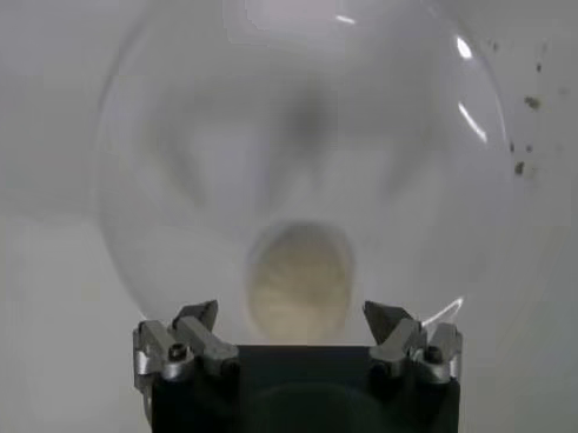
From the camera, how far is the bun at (299, 281)? -> 31.7 cm.
From the camera, how far is the plate at (187, 153)? -> 29.0 cm.
From the camera, how far is the spot at (140, 405)? -> 30.7 cm.
From the camera, how far is the spot at (67, 211)? -> 28.1 cm.
From the camera, how far is the spot at (132, 211)? -> 28.4 cm.
